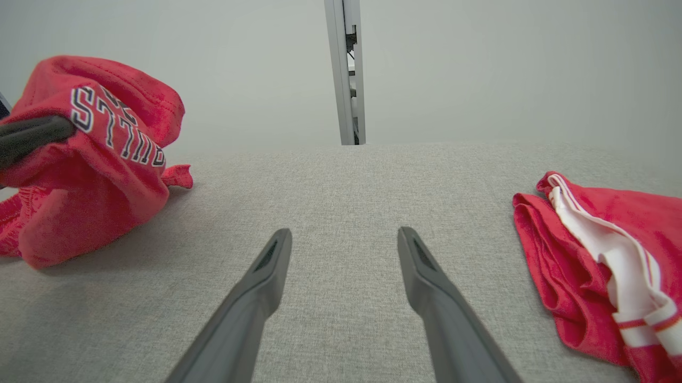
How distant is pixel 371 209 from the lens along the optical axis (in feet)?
0.80

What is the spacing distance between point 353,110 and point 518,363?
585mm

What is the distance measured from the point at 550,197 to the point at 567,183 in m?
0.02

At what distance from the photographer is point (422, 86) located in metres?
0.58

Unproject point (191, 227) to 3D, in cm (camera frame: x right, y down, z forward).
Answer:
(-14.1, 3.6, 24.6)

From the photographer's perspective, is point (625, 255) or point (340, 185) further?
point (340, 185)

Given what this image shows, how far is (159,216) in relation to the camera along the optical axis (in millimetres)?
269

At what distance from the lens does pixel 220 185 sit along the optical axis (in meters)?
0.31

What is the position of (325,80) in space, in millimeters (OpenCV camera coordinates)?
(-34, -246, 591)

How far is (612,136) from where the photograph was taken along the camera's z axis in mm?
569

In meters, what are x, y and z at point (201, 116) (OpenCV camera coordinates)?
(-0.354, -0.188, 0.666)

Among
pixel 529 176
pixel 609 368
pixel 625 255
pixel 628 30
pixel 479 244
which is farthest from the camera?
pixel 628 30

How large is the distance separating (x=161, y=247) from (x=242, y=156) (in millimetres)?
179

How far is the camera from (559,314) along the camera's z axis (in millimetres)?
145

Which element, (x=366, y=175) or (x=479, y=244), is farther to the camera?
(x=366, y=175)

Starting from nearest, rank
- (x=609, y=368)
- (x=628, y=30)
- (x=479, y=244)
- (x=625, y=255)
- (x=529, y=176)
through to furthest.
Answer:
(x=609, y=368) < (x=625, y=255) < (x=479, y=244) < (x=529, y=176) < (x=628, y=30)

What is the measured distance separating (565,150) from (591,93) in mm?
344

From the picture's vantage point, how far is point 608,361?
128 mm

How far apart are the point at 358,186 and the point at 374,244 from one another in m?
0.09

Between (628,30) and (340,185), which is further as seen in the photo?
(628,30)

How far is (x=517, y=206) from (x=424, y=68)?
437 millimetres

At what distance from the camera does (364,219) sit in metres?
0.23

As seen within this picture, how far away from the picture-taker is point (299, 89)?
607 millimetres
